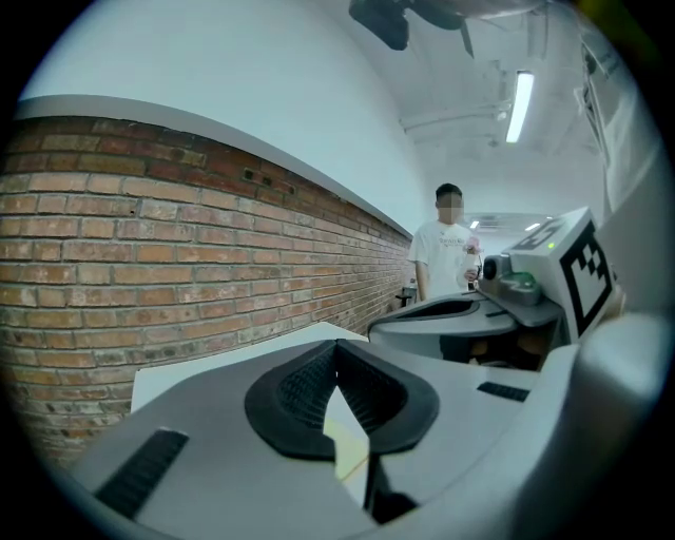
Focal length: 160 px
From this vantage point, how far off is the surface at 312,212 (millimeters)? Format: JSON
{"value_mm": 712}
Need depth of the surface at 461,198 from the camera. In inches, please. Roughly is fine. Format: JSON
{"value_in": 35}
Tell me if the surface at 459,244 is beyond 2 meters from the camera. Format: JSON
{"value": false}
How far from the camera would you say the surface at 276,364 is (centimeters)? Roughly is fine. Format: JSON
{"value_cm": 7}
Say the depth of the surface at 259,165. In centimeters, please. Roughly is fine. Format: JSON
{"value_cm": 48}
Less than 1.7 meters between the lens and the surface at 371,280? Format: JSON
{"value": true}
